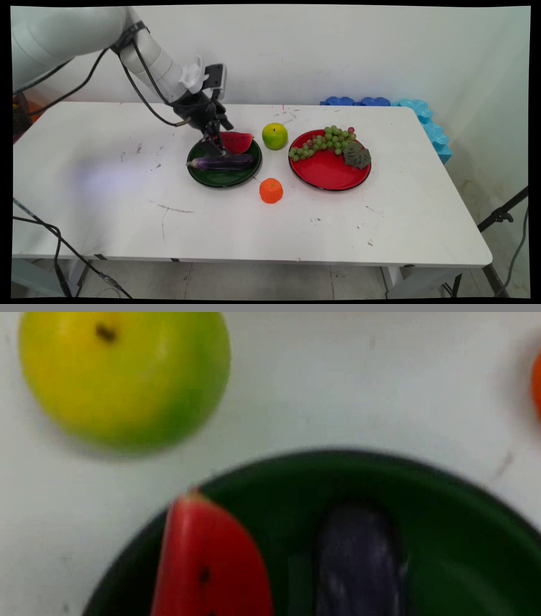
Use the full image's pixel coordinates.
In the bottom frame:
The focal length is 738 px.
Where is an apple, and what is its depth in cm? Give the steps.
Location: (123, 353)
Opposite edges: (21, 361), (229, 361)
Apparent size = 229 - 21 = 208 px
True size: about 8.1 cm
Depth = focal length * true size / apparent size = 738 * 8.1 / 208 = 28.7 cm
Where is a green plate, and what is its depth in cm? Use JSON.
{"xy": [504, 503], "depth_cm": 28.7}
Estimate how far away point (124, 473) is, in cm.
33.5
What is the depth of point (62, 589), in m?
0.33
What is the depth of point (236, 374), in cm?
33.3
